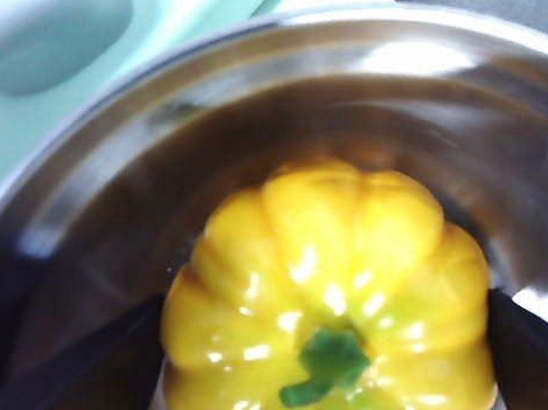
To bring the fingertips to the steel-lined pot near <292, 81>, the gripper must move 0 inches left, 2 inches up and 0 inches back.
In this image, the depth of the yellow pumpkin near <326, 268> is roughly 4 inches.
